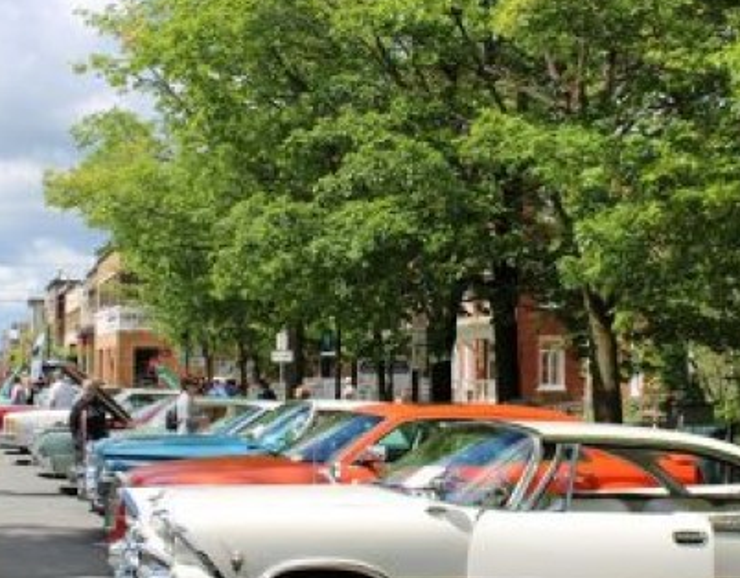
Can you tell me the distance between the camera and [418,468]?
8.40m

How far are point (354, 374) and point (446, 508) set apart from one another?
3820 centimetres

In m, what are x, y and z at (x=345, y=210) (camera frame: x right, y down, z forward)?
(-0.38, -1.20, 21.87)

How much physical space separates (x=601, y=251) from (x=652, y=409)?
2248 centimetres

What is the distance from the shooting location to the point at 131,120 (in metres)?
39.8

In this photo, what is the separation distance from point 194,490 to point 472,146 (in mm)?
11623

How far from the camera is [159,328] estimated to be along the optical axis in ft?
183

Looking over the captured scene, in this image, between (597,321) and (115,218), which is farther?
(115,218)

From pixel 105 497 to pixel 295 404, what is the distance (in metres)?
3.24

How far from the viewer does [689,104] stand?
16.8m

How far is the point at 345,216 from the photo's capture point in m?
21.7

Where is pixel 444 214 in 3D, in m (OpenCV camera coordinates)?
(1.11, -1.11, 21.33)

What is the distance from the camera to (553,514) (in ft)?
23.8

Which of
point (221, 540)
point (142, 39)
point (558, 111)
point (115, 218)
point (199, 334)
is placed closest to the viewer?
point (221, 540)

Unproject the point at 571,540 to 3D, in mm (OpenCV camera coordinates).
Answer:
(1009, 1257, 7177)

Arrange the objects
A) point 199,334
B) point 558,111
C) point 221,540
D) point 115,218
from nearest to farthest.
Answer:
point 221,540, point 558,111, point 115,218, point 199,334

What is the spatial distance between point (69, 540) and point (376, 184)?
9076mm

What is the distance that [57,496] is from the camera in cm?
1917

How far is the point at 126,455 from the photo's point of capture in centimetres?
1334

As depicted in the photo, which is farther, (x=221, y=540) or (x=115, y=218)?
(x=115, y=218)

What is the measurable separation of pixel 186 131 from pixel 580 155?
13.7m

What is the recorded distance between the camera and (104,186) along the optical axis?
3603 centimetres

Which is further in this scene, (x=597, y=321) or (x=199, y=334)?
(x=199, y=334)
